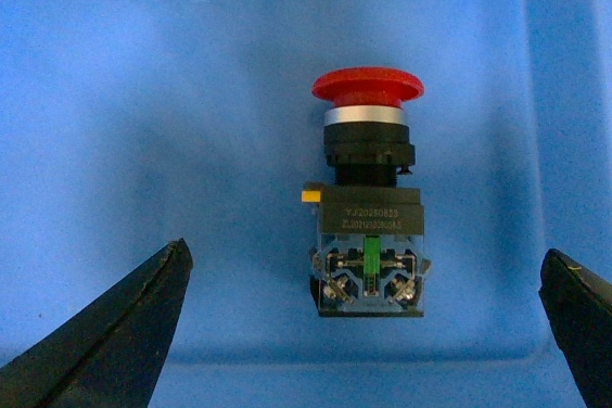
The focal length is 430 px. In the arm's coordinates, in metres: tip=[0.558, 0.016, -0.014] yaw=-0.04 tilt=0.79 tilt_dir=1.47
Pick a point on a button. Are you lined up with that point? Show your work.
Button: pixel (367, 201)
Going straight down, the gripper lands at: (342, 250)
Error right in the picture ≈ 0.007 m
Error up in the picture ≈ 0.015 m
Picture right, in the arm's axes = (cos(yaw), sin(yaw)) = (cos(-0.04), sin(-0.04)) = (0.999, -0.040)
Picture up, in the arm's axes = (-sin(yaw), cos(yaw)) = (0.040, 0.999)
Move = error right × picture right + error up × picture up = 0.007 × (0.999, -0.040) + 0.015 × (0.040, 0.999) = (0.008, 0.015) m
New position = tip + move = (0.558, 0.016) + (0.008, 0.015) = (0.566, 0.031) m
Distance to move = √(0.008² + 0.015²) = 0.017 m
Lined up (within 0.02 m)? 0.017 < 0.02, so yes
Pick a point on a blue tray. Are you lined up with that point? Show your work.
Blue tray: pixel (104, 157)
Going straight down, the gripper lands at: (342, 250)
Error right in the picture ≈ -0.084 m
Error up in the picture ≈ 0.034 m
Picture right, in the arm's axes = (cos(yaw), sin(yaw)) = (cos(-0.04), sin(-0.04)) = (0.999, -0.040)
Picture up, in the arm's axes = (-sin(yaw), cos(yaw)) = (0.040, 0.999)
Move = error right × picture right + error up × picture up = -0.084 × (0.999, -0.040) + 0.034 × (0.040, 0.999) = (-0.083, 0.037) m
New position = tip + move = (0.558, 0.016) + (-0.083, 0.037) = (0.475, 0.053) m
Distance to move = √((-0.083)² + 0.037²) = 0.091 m
Lined up (within 0.02 m)? 0.091 ≥ 0.02, so no
